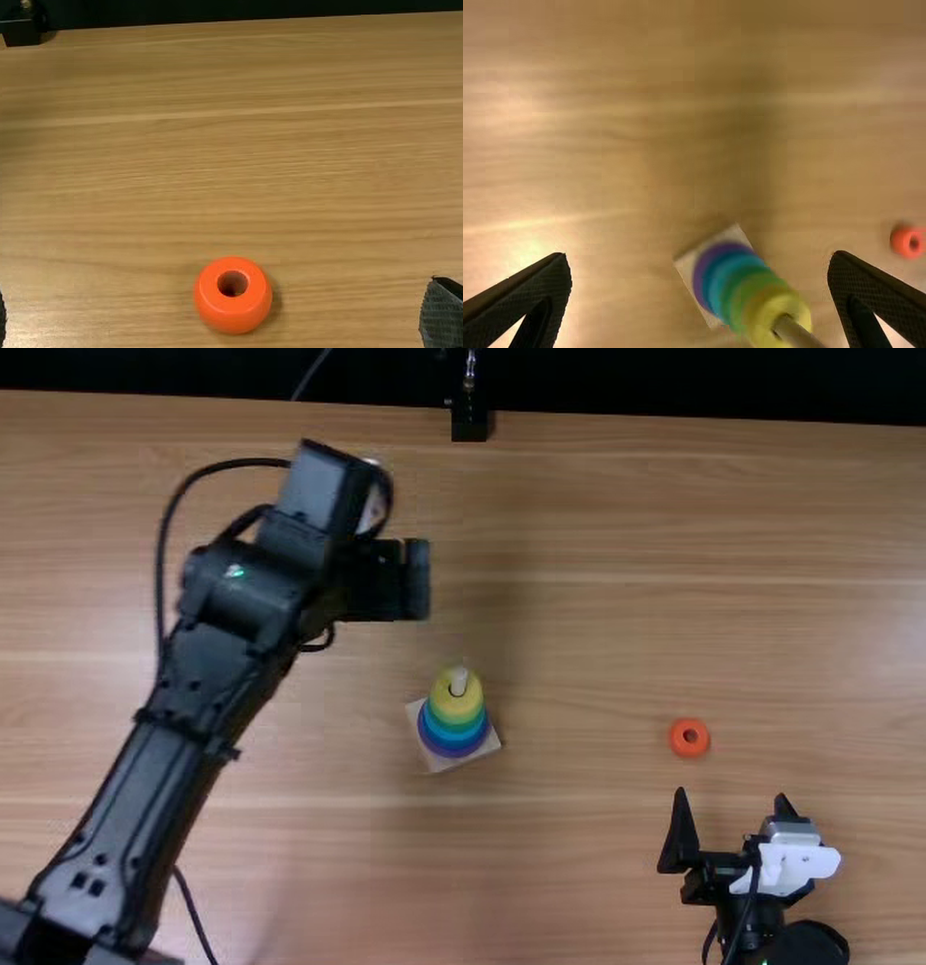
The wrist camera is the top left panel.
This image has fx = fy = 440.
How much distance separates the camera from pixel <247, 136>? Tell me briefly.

Pixel <247, 136> appears at a camera distance of 387 mm.

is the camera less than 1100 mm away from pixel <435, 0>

yes

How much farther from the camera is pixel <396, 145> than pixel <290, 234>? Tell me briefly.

Along the optical axis, pixel <396, 145> is offset behind pixel <290, 234> by 73 mm.

